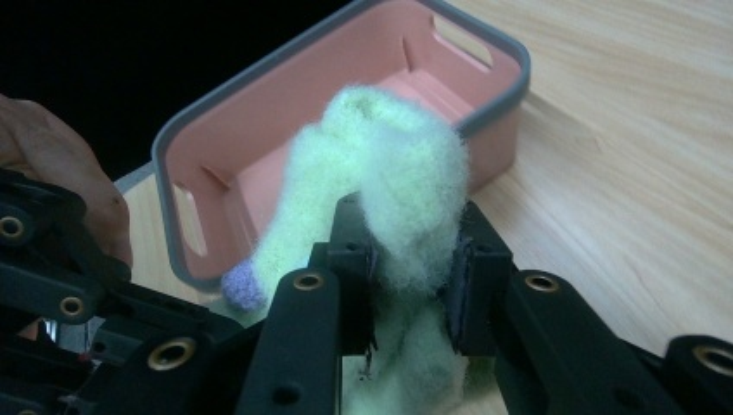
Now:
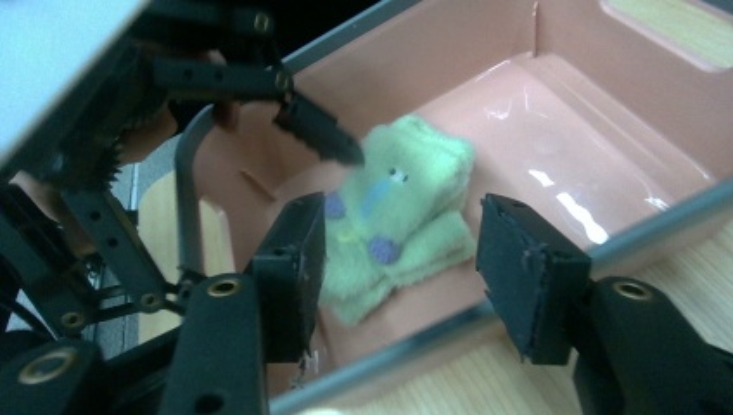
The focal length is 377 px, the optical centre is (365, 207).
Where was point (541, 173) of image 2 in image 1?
hidden
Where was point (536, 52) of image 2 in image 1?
[410, 69]
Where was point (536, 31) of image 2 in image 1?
[407, 55]
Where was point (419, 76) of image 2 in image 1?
[329, 90]
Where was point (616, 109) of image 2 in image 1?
[458, 102]
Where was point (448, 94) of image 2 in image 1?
hidden
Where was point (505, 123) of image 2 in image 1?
hidden
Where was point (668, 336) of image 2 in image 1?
on the gripper
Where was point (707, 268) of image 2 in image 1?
[504, 189]
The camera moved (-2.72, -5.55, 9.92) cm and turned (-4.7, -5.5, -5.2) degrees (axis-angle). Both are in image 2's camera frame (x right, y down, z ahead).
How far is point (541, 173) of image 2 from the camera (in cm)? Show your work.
Match in image 1: hidden, so can't triangulate
Estimated depth ≈ 22.9 cm
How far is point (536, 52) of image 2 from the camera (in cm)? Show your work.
Match in image 1: (410, 69)
Lens distortion: small
Without the rotation = (410, 69) rotated by (4.7, 5.5, 5.2) degrees = (464, 37)
Shift in x = 464 − 536 = -72 px
Pixels from centre = 464 − 365 = 99 px
Depth = (focal length × move right − pixels from centre × move ahead) ÷ shift = (377 × (-2.72) − 99 × 9.92) ÷ (-72) = (-1025.44 − 982.08) ÷ (-72) = -2007.52 ÷ (-72) = 27.9 cm
